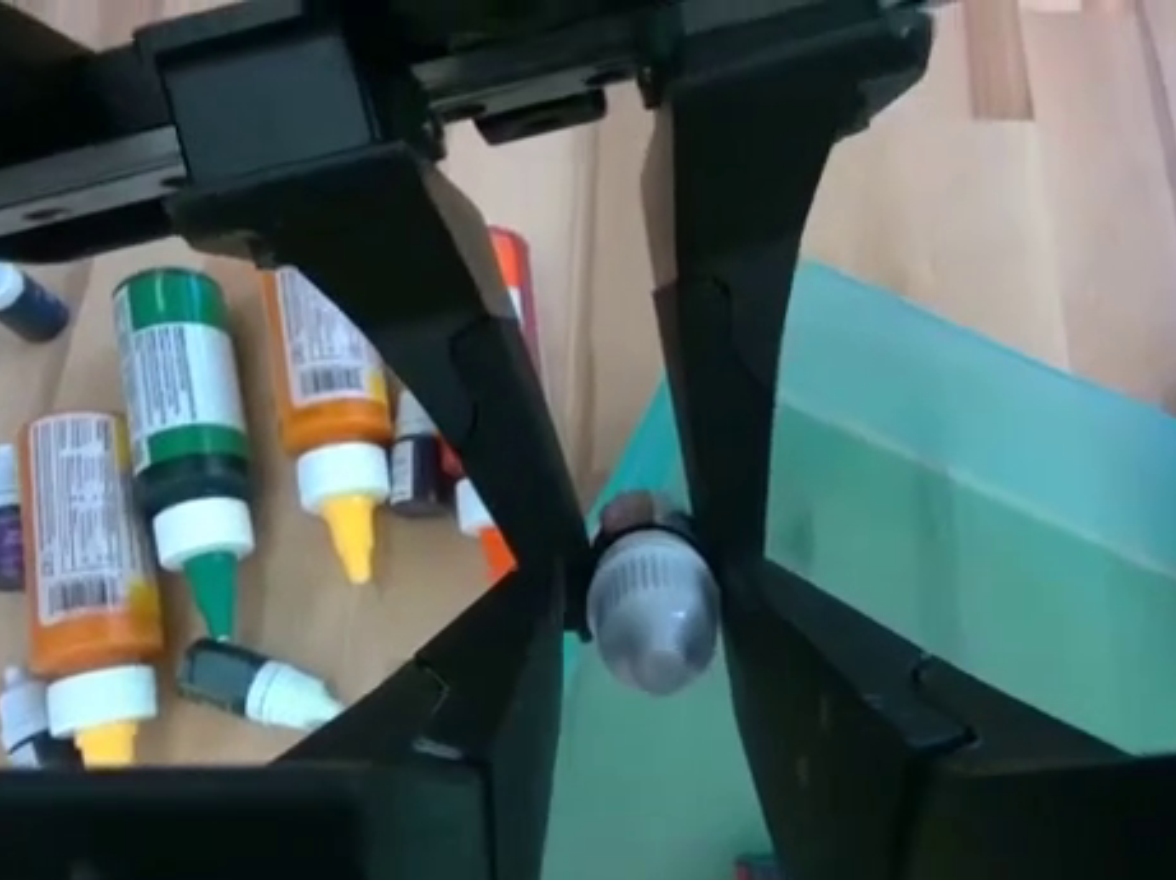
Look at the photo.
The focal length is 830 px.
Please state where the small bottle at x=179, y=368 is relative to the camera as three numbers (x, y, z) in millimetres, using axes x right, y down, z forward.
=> (-126, -29, 260)
